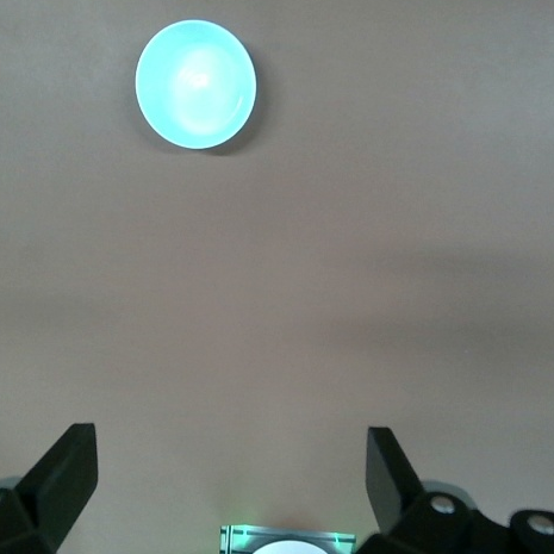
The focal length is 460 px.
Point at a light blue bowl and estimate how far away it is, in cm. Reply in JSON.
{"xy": [195, 74], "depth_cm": 49.0}
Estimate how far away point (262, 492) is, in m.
0.639
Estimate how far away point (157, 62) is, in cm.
46.5
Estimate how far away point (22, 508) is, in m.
0.108
